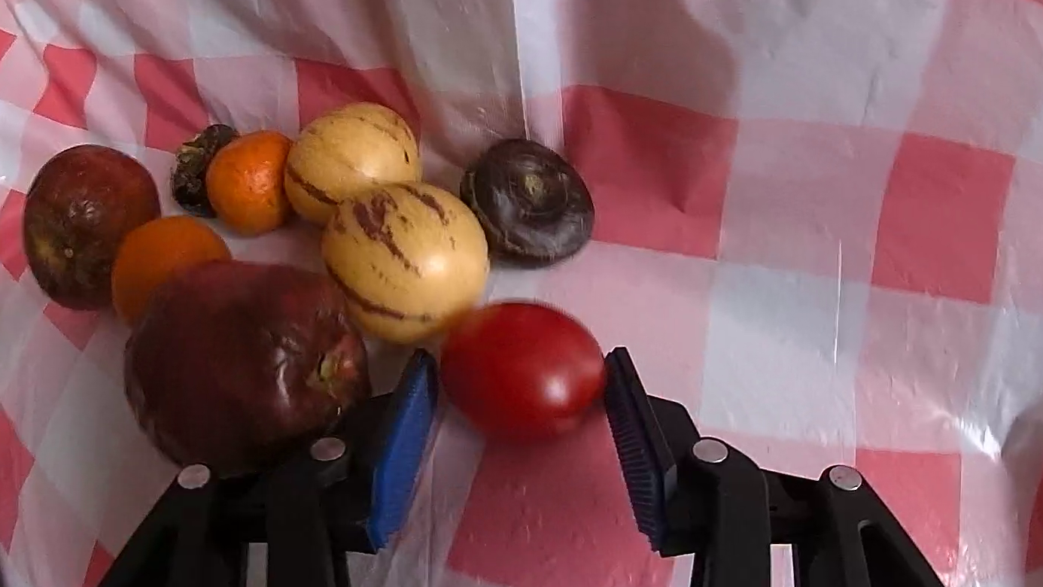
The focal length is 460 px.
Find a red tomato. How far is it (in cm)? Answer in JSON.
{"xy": [522, 370], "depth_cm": 9.8}
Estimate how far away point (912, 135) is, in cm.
10.0
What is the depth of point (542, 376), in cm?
9.8
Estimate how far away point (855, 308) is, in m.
0.125
